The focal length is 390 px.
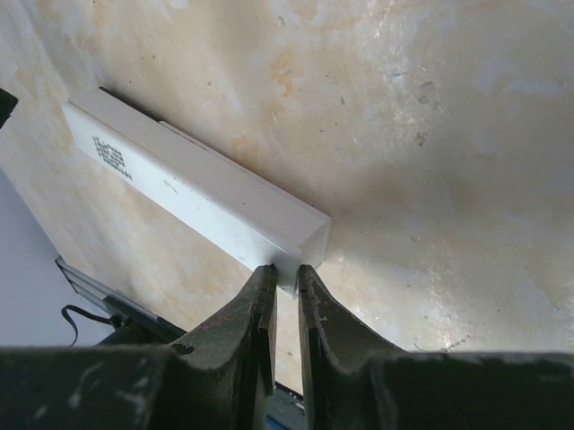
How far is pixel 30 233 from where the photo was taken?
63.8 cm

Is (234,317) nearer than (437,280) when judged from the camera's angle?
Yes

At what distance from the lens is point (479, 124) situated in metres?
0.095

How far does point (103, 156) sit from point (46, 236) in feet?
1.833

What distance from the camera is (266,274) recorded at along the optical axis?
12.6cm

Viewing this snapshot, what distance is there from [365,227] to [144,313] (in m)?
0.373

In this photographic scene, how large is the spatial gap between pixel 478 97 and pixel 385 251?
0.064 metres

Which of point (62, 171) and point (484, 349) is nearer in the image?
point (484, 349)

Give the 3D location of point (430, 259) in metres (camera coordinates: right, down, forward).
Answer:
(0.048, 0.015, 0.128)

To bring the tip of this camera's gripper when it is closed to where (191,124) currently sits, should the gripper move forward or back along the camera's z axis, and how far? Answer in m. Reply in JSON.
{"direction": "forward", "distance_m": 0.030}

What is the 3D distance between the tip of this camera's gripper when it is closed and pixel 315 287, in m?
0.036

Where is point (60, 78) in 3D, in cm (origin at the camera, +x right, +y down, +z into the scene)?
(-14.5, -8.7, 25.0)

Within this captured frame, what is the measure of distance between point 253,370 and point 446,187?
0.240 ft

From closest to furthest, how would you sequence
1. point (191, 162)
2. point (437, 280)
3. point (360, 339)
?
point (360, 339) < point (437, 280) < point (191, 162)

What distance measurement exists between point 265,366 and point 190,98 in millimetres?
118

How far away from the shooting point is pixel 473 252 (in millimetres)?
115

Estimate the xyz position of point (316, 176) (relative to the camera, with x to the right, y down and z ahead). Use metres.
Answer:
(0.011, -0.014, 0.143)

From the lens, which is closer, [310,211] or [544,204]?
[544,204]

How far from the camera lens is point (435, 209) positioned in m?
0.116

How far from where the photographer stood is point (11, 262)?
24.57 inches

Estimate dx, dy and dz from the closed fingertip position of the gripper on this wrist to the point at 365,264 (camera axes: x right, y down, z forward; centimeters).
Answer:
(3.1, -0.2, 0.2)

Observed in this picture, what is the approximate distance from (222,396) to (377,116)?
0.089 metres

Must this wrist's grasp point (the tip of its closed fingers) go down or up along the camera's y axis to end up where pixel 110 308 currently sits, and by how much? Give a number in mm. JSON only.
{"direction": "down", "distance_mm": 101}

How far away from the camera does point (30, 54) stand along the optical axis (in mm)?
261

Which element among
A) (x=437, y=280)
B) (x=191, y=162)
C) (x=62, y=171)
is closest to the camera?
(x=437, y=280)

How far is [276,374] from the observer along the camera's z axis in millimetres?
274

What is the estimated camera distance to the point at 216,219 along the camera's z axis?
154 millimetres
